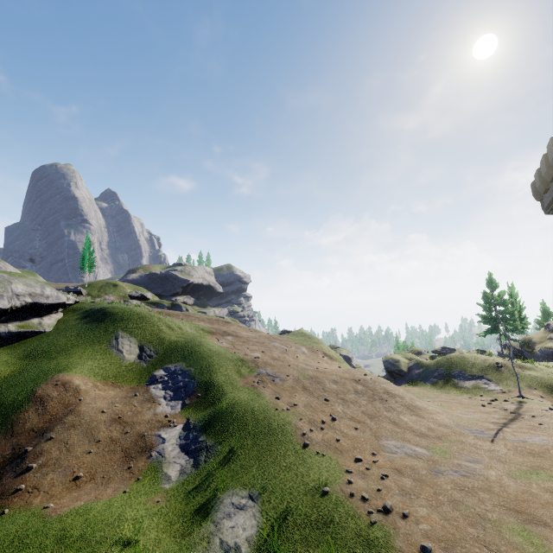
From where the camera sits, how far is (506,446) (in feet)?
42.2

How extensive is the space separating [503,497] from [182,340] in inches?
915

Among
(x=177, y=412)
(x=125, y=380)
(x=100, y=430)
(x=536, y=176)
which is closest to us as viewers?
(x=100, y=430)

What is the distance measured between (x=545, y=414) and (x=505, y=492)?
1185cm

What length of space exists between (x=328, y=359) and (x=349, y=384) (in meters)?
7.97

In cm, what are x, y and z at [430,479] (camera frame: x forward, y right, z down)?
(1045, 583, 769)

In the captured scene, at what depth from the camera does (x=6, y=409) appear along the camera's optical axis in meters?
15.7

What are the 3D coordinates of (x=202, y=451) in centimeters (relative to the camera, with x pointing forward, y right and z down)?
(1328, -355, 840)

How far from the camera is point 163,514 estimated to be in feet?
33.1

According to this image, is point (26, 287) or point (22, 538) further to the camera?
point (26, 287)

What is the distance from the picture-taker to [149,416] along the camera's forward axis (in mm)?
16531

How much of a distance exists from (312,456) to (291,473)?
1346 millimetres

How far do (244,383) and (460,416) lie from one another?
14.2 m

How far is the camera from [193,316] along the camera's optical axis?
38.5 meters

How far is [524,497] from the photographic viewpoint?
9.29 meters

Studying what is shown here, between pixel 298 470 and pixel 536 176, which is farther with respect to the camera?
pixel 536 176

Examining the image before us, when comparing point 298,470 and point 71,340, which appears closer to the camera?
point 298,470

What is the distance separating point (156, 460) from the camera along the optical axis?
13.2m

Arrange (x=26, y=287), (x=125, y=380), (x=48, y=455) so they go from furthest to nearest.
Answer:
(x=26, y=287)
(x=125, y=380)
(x=48, y=455)

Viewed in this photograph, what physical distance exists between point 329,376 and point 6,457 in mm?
18338

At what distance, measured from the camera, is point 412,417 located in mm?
16047

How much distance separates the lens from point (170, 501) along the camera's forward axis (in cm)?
1072

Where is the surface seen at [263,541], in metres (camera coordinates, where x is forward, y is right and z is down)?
(8.80, -0.43, 8.43)
